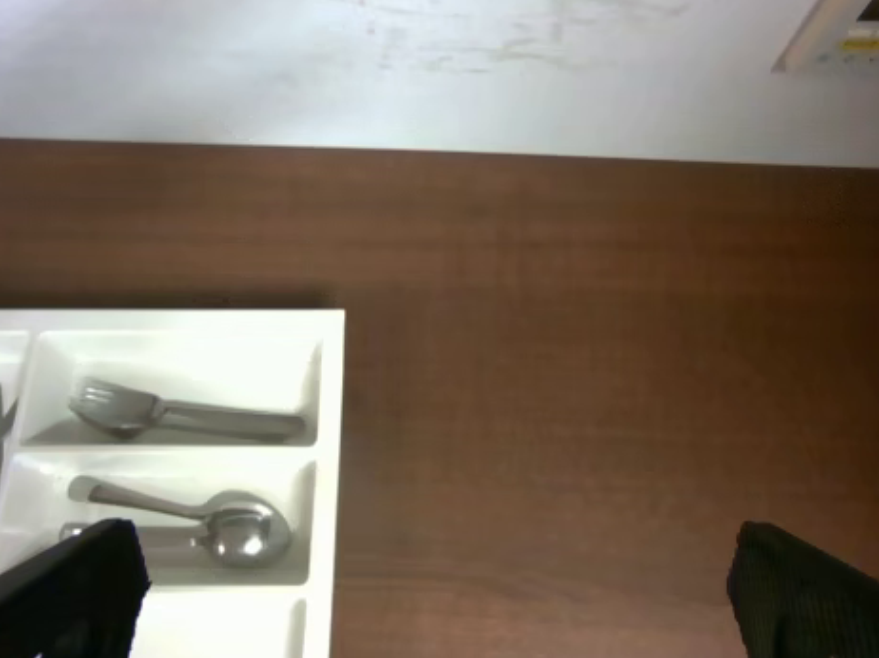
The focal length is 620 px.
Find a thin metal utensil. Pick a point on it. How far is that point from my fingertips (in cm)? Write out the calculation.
Where the fingertips would meet: at (428, 551), depth ≈ 9.5 cm
Thin metal utensil: at (120, 409), depth ≈ 53.3 cm
Forward = object depth - fingertip depth = 53.3 - 9.5 = 43.8 cm
Right of the fingertips ≈ -26.8 cm
Down from the fingertips ≈ 3.9 cm
Total distance = sqrt(forward^2 + right^2 + down^2) = sqrt(43.8^2 + (-26.8)^2 + 3.9^2) = 51.5 cm
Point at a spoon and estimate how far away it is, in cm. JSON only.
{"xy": [242, 533], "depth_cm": 49.8}
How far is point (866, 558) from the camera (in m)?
0.506
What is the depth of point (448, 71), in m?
0.543
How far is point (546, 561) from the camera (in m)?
0.503
